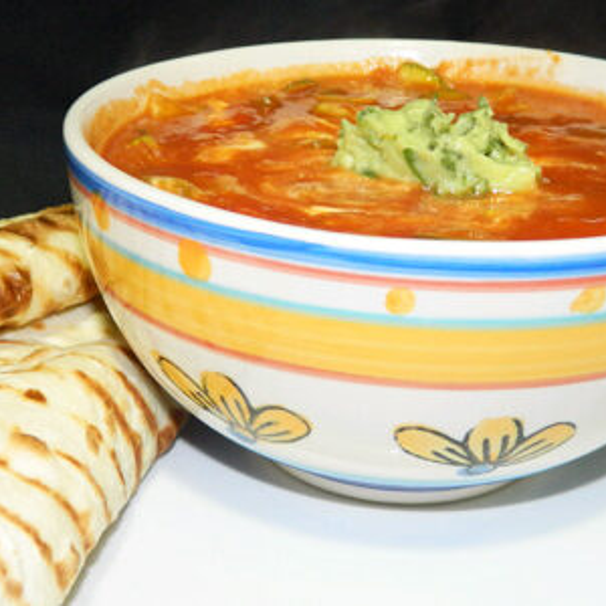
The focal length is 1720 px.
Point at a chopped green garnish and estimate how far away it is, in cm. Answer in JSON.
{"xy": [437, 150], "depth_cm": 36.4}
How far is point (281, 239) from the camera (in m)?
0.30
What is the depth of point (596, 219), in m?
0.35
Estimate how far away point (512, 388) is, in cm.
31.4
